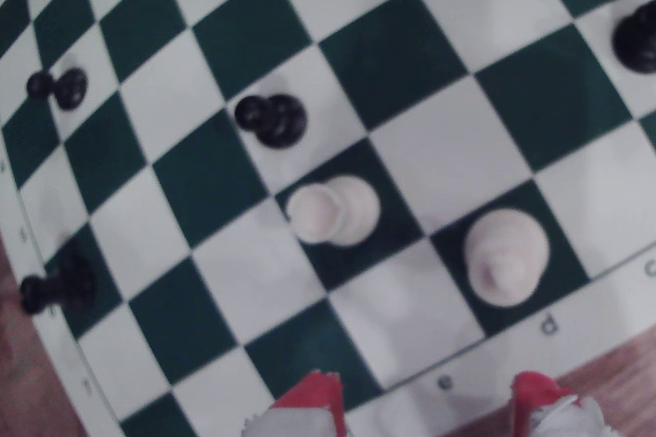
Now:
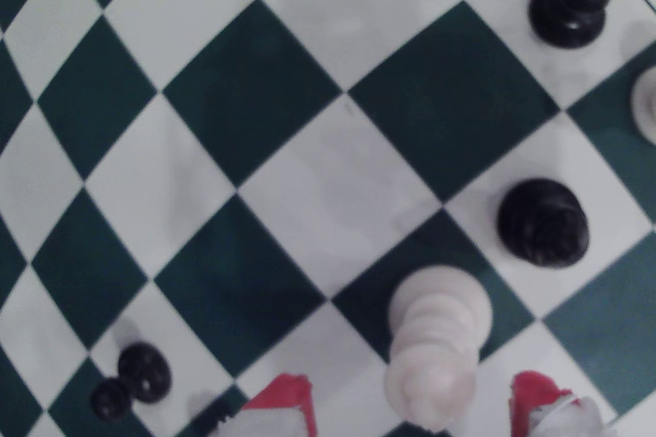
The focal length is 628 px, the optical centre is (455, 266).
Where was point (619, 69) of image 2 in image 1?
out of view
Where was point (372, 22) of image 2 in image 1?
out of view
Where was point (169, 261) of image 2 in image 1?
[332, 31]
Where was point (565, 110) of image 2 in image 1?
out of view
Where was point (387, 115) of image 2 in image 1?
out of view
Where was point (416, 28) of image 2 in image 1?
out of view
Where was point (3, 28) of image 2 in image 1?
out of view
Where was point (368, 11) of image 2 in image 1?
out of view
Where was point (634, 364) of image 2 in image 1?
out of view
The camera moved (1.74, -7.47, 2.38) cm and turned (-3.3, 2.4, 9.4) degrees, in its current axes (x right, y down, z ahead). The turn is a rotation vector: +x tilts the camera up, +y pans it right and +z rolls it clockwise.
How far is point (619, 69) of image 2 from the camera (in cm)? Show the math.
In image 1: out of view, so can't triangulate
Estimated depth ≈ 14.1 cm
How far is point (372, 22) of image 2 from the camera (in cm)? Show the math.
In image 1: out of view, so can't triangulate
Estimated depth ≈ 13.9 cm
